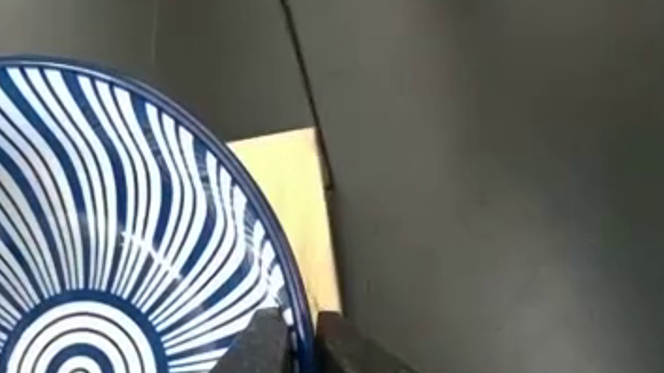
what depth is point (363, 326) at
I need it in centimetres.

26.0cm.

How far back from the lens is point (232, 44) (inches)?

12.7in.

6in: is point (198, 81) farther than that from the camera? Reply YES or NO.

YES.

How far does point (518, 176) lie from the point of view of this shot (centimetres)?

27.9cm.

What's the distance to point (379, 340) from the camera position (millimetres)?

258mm.

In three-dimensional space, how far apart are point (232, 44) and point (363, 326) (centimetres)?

16.2cm.

